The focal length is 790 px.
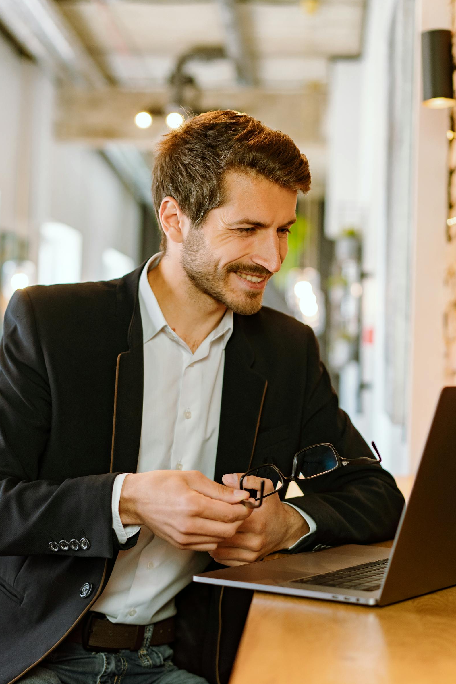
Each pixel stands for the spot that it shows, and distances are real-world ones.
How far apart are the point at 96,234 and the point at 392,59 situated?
7078 millimetres

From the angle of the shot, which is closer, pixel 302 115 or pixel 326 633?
pixel 326 633

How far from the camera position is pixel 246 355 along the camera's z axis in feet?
5.45

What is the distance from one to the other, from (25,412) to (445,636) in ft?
2.63

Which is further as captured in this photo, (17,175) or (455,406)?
(17,175)

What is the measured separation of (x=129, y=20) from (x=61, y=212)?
250 cm

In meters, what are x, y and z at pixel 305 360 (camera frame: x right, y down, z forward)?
(0.17, 0.04, 1.73)

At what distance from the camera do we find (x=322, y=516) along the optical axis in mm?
1340

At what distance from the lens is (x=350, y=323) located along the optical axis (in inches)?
345

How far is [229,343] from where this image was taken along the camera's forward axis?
167 centimetres

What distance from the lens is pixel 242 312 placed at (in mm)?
1599

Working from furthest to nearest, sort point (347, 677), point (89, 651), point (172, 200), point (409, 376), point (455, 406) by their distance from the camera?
point (409, 376) > point (172, 200) > point (89, 651) > point (455, 406) > point (347, 677)

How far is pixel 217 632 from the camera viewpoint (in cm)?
142

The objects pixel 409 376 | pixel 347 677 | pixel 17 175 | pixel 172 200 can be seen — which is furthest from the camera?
pixel 17 175

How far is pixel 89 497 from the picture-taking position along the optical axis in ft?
3.96

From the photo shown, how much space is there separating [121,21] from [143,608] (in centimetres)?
646

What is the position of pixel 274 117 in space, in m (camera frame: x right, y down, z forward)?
(0.47, -2.23, 7.78)

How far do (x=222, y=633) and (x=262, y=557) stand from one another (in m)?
0.27

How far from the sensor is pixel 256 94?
7793 mm

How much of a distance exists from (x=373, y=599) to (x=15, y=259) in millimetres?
6423

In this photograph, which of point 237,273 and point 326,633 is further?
point 237,273

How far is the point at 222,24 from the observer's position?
21.4 ft

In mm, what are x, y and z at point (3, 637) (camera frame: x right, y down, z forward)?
(-371, 487, 1310)
